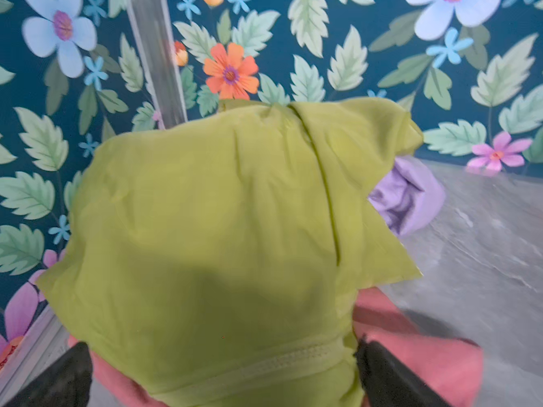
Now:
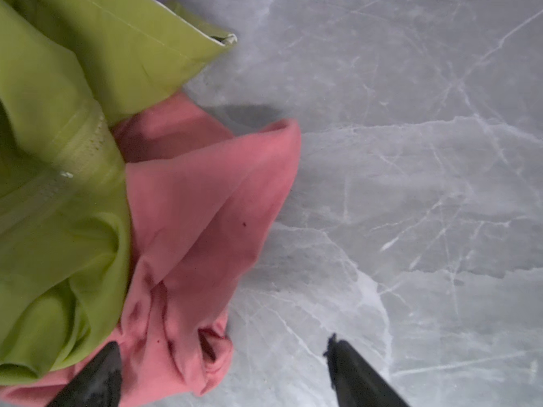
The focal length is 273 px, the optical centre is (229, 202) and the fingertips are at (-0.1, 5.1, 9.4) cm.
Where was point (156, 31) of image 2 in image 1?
[393, 254]
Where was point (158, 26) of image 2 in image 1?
[396, 253]
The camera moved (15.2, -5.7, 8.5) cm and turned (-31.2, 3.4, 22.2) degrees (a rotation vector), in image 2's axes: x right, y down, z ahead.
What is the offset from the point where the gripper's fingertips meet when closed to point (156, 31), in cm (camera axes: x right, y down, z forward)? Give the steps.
Match in image 1: (393, 254)
Lens distortion: small
With the camera's turn undone = (393, 254) rotated by (31.2, -3.4, -22.2) degrees = (366, 34)
Disparity in x = 366 − 156 = 210 px
Pixels from centre = 366 − 229 = 137 px
Depth = (focal length × move right − pixels from centre × move ahead) / disparity = (273 × 15.2 − 137 × 8.5) / 210 = (4149.6 − 1164.5) / 210 = 2985.1 / 210 = 14.2 cm
Right of the camera ≈ -3.8 cm
Down from the camera ≈ -8.4 cm
From the fingertips = (right, down, depth) − fingertips = (-3.8, -8.4, 14.2) − (-0.1, 5.1, 9.4) = (-3.7, -13.5, 4.8) cm
Between the fingers? no
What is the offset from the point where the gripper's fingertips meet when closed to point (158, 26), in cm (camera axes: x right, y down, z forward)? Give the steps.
Match in image 1: (396, 253)
Lens distortion: small
With the camera's turn undone = (396, 253) rotated by (31.2, -3.4, -22.2) degrees = (369, 32)
Disparity in x = 369 − 158 = 211 px
Pixels from centre = 369 − 229 = 140 px
Depth = (focal length × move right − pixels from centre × move ahead) / disparity = (273 × 15.2 − 140 × 8.5) / 211 = (4149.6 − 1190) / 211 = 2959.6 / 211 = 14.0 cm
Right of the camera ≈ -3.6 cm
Down from the camera ≈ -8.5 cm
From the fingertips = (right, down, depth) − fingertips = (-3.6, -8.5, 14.0) − (-0.1, 5.1, 9.4) = (-3.5, -13.6, 4.6) cm
Between the fingers? no
